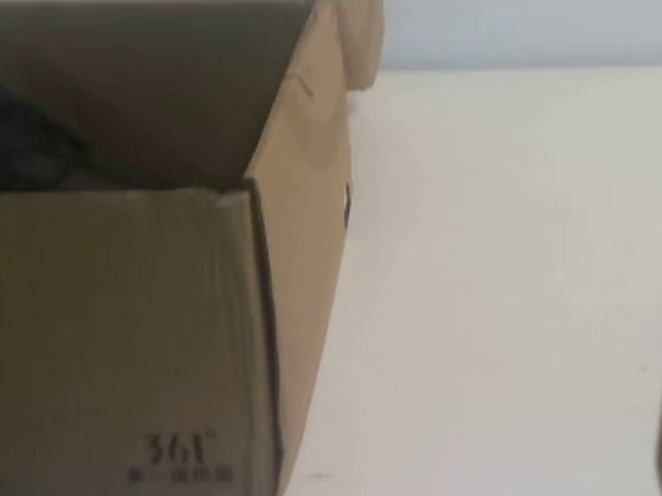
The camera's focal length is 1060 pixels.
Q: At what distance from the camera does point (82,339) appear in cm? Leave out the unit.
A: 35
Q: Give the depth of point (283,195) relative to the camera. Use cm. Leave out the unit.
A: 35
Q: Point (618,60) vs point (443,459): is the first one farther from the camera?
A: Yes.
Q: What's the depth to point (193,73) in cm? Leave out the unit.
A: 52
